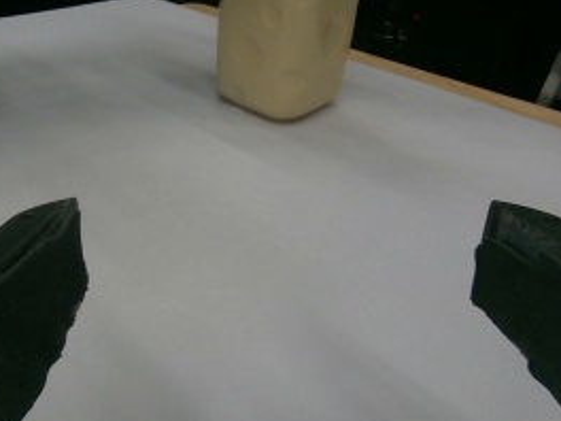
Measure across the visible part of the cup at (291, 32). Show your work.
Physical size ≈ 10.0 cm
Endpoints: (219, 18), (350, 44)
Apparent size = √((350 − 219)² + (44 − 18)²) = 134 px
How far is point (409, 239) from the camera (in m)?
0.249
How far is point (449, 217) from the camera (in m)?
0.268
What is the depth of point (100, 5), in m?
0.619
